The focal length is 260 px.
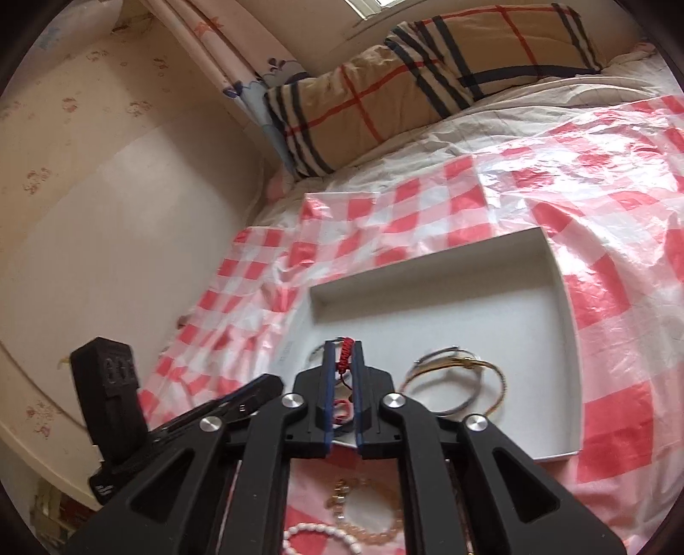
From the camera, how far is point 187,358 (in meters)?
0.506

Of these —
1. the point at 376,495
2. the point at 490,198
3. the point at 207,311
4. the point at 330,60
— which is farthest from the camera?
the point at 330,60

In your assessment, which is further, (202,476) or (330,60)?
(330,60)

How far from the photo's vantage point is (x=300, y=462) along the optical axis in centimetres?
21.0

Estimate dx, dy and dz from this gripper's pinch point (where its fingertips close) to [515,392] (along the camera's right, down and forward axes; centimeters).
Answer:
(12.1, 3.9, 1.8)

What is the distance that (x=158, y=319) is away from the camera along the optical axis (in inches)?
26.90

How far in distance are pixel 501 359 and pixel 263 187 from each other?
1177 millimetres

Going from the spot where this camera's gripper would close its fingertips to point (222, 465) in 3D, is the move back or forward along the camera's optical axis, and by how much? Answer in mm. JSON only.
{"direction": "back", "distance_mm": 72}

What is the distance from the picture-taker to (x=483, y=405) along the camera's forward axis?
157mm

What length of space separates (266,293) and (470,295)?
38.8 cm

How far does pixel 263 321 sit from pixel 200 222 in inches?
24.98

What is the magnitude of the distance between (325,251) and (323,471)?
1.338 ft

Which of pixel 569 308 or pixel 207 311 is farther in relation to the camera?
pixel 207 311

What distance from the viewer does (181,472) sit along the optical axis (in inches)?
1.94

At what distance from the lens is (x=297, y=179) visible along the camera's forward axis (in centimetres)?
91.0

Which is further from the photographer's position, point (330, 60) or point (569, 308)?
point (330, 60)

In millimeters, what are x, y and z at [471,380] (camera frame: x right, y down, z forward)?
(98, 72, 176)

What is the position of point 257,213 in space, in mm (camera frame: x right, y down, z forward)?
(-374, -317, 1071)

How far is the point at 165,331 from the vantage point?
2.272ft

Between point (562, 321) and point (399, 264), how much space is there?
0.561 ft

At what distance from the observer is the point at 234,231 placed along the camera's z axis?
97.3 cm

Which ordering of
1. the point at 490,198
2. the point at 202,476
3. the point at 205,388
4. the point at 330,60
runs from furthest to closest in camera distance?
the point at 330,60 → the point at 205,388 → the point at 490,198 → the point at 202,476

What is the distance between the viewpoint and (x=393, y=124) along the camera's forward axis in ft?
2.144

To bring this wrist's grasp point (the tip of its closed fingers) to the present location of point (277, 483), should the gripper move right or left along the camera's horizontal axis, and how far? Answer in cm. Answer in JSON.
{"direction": "left", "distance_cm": 1.7}

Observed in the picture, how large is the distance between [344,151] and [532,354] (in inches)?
31.14

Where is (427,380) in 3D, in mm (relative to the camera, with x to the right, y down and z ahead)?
(70, 78, 201)

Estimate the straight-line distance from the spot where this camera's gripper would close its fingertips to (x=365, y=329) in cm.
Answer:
15.9
